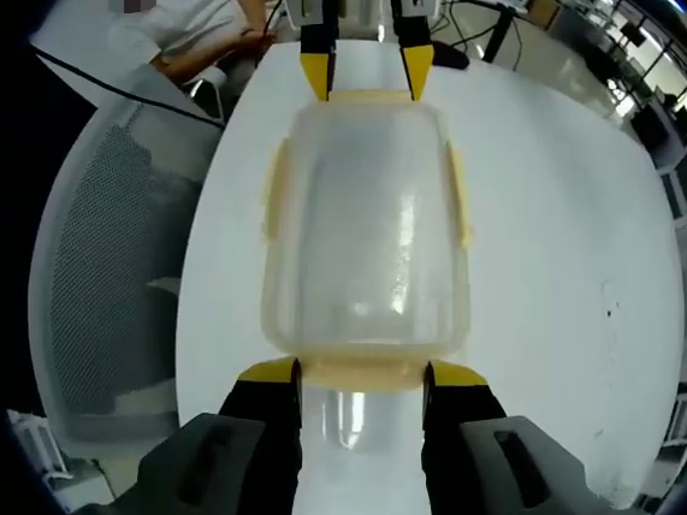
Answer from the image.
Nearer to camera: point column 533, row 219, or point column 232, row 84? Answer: point column 533, row 219
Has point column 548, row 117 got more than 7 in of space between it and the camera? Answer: Yes
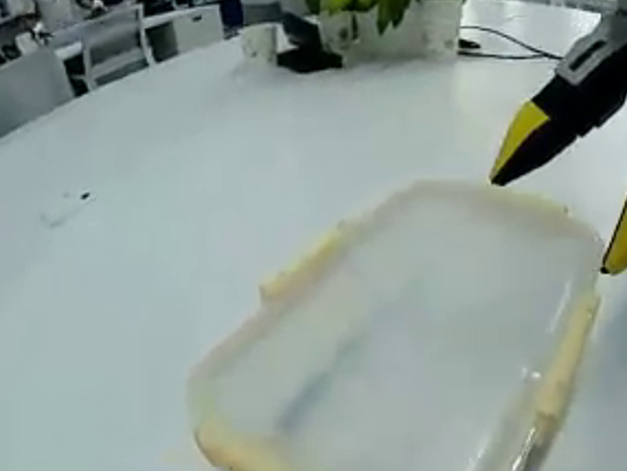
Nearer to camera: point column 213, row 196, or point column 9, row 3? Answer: point column 213, row 196
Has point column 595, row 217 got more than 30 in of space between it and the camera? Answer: No
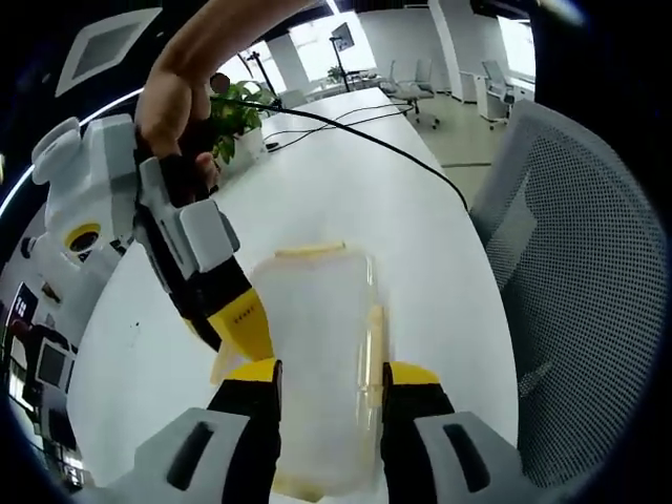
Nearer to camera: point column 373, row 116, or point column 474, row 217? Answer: point column 474, row 217
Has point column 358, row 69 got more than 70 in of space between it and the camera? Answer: Yes
